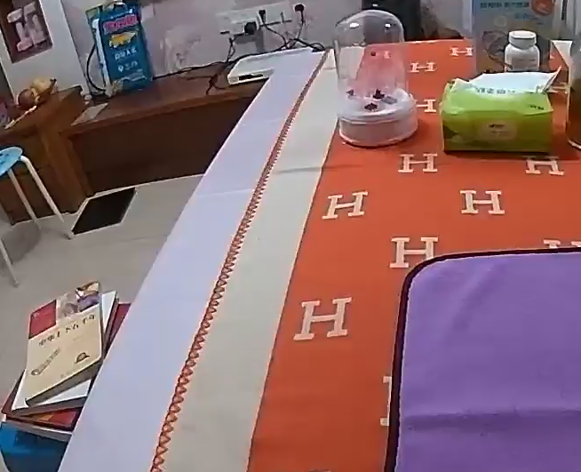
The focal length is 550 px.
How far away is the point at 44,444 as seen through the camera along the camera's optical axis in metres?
0.791

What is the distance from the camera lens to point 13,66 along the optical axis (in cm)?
256.2

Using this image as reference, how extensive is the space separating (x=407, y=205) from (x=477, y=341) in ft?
0.706

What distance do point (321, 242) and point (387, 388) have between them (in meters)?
0.204

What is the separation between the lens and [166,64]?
2.567m

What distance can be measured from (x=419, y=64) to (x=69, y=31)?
84.49 inches

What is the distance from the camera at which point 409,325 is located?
0.441 m

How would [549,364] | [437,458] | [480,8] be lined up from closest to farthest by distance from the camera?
[437,458]
[549,364]
[480,8]

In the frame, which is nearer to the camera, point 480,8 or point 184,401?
point 184,401

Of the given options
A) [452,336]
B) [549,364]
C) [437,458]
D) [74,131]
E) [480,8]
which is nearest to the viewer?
[437,458]

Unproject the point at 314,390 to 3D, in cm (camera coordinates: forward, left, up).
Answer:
(41.6, -1.7, -12.0)

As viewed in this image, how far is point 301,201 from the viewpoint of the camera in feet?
2.101

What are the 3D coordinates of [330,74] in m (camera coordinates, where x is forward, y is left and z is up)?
(0.979, -0.061, 0.298)

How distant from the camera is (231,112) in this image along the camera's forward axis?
222.0 cm

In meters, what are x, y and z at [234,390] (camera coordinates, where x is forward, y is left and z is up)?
(0.435, 0.049, -0.124)

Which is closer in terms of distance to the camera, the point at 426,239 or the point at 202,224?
the point at 426,239

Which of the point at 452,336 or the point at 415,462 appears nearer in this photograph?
the point at 415,462

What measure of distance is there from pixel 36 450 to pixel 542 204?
0.829 m

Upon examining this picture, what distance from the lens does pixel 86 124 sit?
93.88 inches

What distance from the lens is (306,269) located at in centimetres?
53.7

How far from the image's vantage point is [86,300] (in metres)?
0.902

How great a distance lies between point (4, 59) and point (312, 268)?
9.031 ft

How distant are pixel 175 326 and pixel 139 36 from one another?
226.8 centimetres
